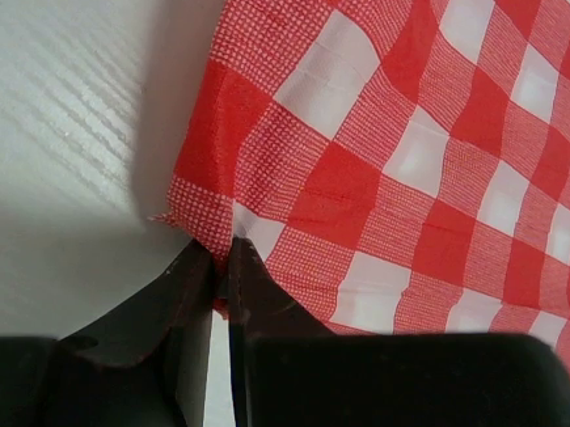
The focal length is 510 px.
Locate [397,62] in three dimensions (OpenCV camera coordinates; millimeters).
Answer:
(37, -50, 169)

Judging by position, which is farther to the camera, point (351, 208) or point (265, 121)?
point (351, 208)

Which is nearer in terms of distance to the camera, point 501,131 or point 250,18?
point 250,18

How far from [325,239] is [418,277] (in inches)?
2.06

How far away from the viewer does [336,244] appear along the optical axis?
172mm

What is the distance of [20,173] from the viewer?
0.394 ft

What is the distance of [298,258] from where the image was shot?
0.164 m

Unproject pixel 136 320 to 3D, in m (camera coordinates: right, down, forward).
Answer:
(-0.025, 0.018, 0.085)

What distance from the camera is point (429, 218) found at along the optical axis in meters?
0.200

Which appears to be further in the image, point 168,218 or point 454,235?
point 454,235

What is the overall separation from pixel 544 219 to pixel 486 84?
0.085 m

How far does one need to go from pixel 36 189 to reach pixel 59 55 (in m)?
0.034

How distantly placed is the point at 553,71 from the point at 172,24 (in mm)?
181

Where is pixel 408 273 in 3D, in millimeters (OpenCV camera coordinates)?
(46, 22, 197)

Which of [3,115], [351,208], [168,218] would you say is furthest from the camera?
[351,208]

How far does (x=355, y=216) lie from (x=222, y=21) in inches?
3.11

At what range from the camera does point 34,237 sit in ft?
0.411

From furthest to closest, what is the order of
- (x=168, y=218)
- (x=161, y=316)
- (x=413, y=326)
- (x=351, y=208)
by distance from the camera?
1. (x=413, y=326)
2. (x=351, y=208)
3. (x=168, y=218)
4. (x=161, y=316)

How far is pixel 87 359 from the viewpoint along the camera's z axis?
41mm

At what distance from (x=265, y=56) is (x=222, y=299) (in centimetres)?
6.9

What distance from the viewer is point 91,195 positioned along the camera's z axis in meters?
0.132

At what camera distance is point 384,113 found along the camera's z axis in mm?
172

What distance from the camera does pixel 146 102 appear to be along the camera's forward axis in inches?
5.36
